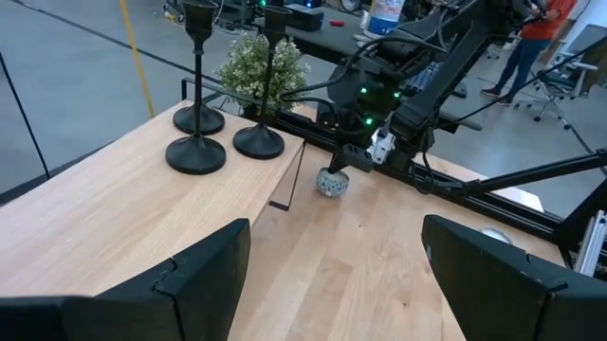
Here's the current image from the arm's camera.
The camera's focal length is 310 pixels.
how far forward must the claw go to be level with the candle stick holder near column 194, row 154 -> 0.236 meters in the pointing direction.
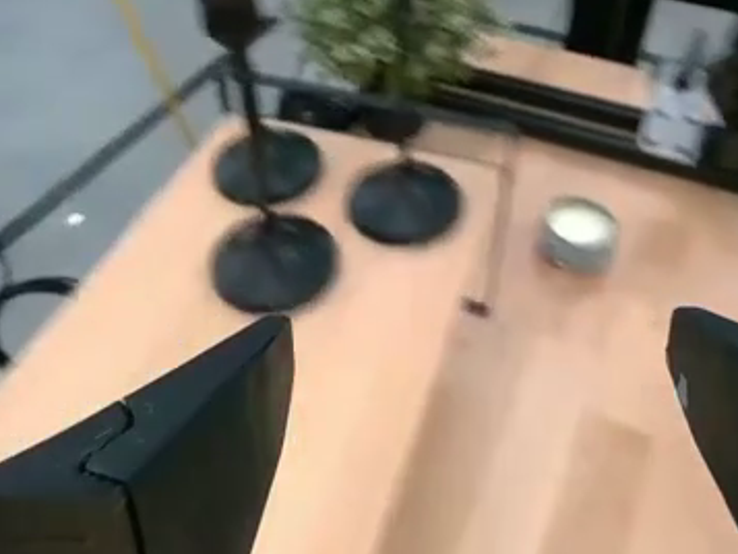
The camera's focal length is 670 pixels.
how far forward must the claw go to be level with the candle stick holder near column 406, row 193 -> 0.269 meters in the pointing direction.
